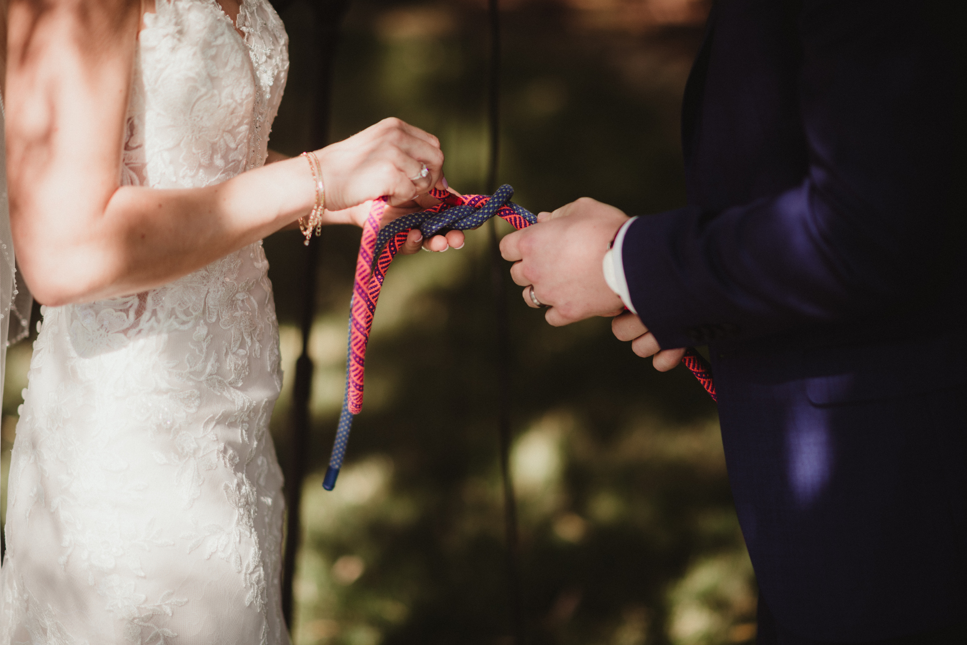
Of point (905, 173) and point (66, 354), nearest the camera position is point (905, 173).
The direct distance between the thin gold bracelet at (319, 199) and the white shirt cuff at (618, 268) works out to 27 cm.
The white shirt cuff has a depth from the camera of 72 cm.
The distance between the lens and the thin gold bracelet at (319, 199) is 80 cm.
